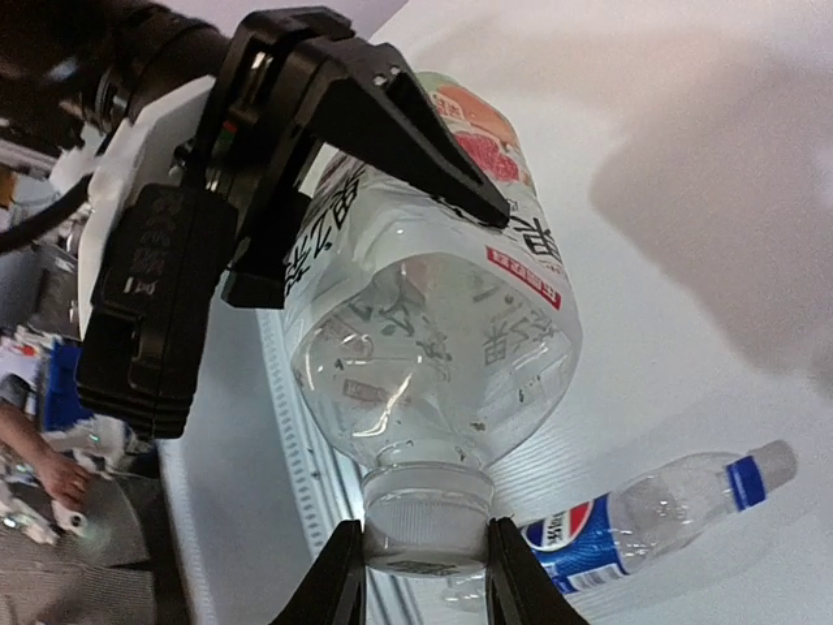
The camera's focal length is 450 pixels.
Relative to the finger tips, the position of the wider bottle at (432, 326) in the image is higher.
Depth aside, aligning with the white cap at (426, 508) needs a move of 0.0 centimetres right and 1.2 centimetres up.
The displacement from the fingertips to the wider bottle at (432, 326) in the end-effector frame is 0.2 centimetres right, 3.7 centimetres up and 3.6 centimetres forward.
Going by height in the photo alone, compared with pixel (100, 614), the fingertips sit higher.
